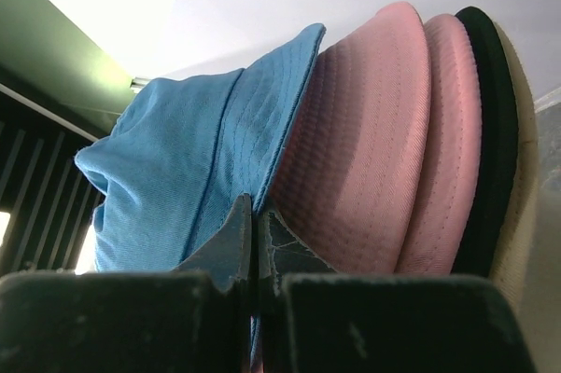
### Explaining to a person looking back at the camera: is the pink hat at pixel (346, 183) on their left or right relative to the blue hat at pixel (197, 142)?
left

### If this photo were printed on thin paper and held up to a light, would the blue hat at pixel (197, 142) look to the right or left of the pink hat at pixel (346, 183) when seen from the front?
left

